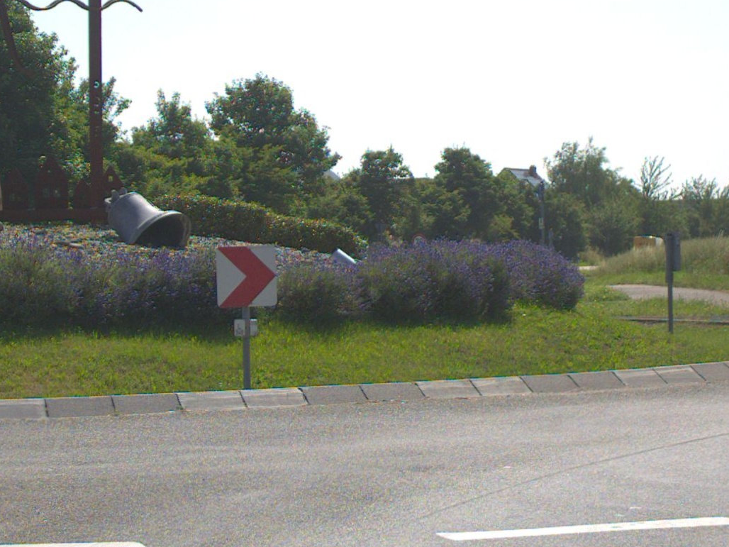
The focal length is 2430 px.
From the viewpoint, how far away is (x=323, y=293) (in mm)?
23521

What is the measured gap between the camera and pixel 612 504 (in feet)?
42.6

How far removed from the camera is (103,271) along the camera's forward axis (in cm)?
2260

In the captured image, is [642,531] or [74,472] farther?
[74,472]

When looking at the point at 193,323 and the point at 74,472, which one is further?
the point at 193,323

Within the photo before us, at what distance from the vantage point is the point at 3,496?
13.1m

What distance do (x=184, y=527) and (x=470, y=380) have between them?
770 cm

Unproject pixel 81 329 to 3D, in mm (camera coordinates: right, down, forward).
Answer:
(-2557, 504, 21853)

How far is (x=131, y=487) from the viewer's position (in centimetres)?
1349

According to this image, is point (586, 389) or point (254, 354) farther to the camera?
point (254, 354)

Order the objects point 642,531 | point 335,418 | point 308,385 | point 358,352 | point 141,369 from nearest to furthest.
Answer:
point 642,531, point 335,418, point 308,385, point 141,369, point 358,352

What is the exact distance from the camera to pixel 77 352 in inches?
829

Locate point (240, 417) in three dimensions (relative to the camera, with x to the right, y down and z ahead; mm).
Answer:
(-898, 1029, 17481)

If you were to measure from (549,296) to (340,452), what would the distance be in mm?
11457

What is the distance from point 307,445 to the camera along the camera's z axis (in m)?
15.7

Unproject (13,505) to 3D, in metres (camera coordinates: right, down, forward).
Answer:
(-1.87, 1.22, 12.83)

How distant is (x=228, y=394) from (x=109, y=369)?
249 centimetres

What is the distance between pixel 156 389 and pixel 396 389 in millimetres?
1921

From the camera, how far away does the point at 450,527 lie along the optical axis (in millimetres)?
12008

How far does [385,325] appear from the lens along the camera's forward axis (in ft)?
76.7

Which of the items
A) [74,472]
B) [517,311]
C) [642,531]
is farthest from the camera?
[517,311]

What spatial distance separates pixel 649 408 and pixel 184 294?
589 cm

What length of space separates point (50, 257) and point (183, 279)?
50.0 inches
